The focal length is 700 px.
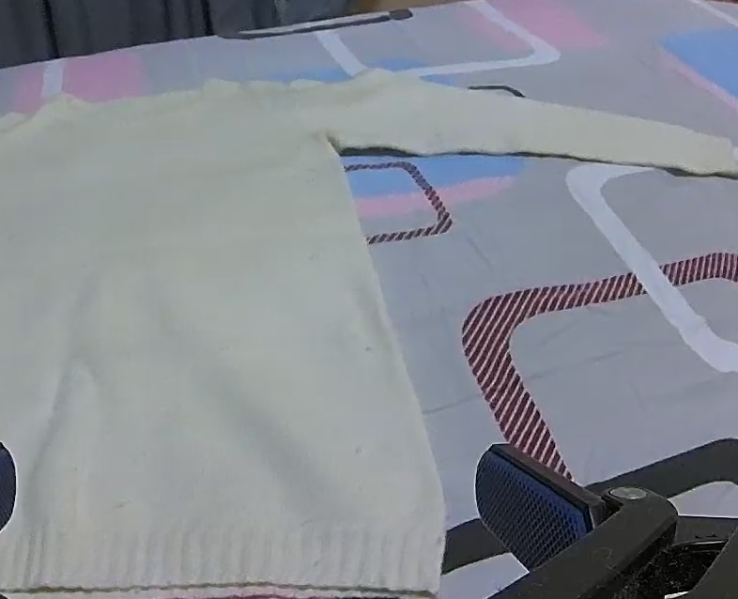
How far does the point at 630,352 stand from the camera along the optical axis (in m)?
0.401

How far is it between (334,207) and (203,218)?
0.097 m

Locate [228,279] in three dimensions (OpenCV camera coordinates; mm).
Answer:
(-90, -13, 443)

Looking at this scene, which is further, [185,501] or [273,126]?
[273,126]

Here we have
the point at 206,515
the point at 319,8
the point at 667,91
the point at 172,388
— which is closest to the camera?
the point at 206,515

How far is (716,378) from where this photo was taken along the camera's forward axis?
383 millimetres

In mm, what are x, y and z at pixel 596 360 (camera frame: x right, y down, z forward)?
(135, 36, 397)

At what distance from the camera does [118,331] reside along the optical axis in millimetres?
403

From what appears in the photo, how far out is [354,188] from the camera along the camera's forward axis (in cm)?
53.2

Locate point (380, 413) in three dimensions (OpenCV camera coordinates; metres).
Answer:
(0.007, 0.059, 0.362)

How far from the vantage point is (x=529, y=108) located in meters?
0.639

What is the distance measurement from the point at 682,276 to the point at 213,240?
32.9cm

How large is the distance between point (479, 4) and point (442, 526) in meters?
0.761

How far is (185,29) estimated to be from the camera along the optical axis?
153.6cm

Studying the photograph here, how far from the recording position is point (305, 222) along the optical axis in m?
0.492

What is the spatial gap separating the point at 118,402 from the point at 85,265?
13.7cm

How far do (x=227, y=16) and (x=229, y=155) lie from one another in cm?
110.6

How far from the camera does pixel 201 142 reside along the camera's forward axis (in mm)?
585

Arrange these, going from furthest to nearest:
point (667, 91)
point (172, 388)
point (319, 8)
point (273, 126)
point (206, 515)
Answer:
point (319, 8)
point (667, 91)
point (273, 126)
point (172, 388)
point (206, 515)

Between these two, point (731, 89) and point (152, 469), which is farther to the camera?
point (731, 89)

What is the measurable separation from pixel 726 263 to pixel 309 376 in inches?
12.47

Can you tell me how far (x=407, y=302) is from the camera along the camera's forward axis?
1.416 feet

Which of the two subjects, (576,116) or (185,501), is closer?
(185,501)
